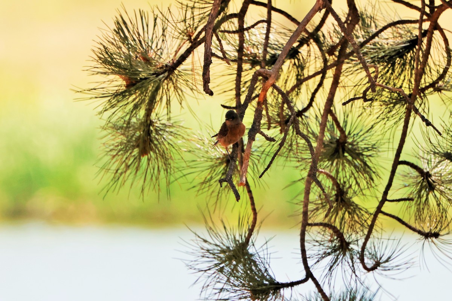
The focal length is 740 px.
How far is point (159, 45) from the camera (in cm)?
172.9
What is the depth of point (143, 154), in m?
1.686
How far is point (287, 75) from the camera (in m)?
2.045
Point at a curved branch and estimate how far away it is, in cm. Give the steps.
Position in the image: (253, 212)
Endpoints: (247, 181), (249, 243)
Apparent size = sqrt((249 - 247)^2 + (243 - 181)^2) = 62 px
Actual size ≈ 14.3 cm
Depth = focal length * actual size / apparent size = 740 * 14.3 / 62 = 170.7 cm
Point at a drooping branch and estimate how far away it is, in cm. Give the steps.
Position in the image: (386, 189)
Endpoints: (362, 265), (411, 107)
Apparent size = sqrt((411 - 362)^2 + (265 - 107)^2) = 165 px
Actual size ≈ 37.3 cm
Depth = focal length * actual size / apparent size = 740 * 37.3 / 165 = 167.3 cm
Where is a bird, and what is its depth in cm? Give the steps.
Position in the image: (229, 131)
Endpoints: (223, 146), (237, 113)
Apparent size = sqrt((237 - 223)^2 + (146 - 113)^2) = 36 px
Actual size ≈ 6.5 cm
Depth = focal length * actual size / apparent size = 740 * 6.5 / 36 = 133.6 cm
